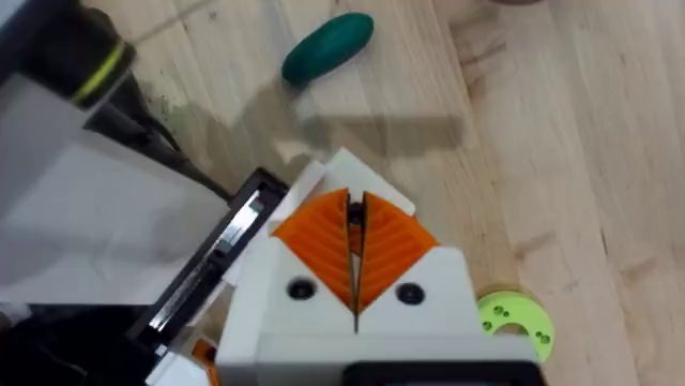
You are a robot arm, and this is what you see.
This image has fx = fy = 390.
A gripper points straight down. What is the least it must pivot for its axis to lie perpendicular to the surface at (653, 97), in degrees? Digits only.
0

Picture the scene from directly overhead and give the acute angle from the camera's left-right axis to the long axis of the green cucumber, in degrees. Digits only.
33

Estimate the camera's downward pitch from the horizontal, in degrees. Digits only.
81

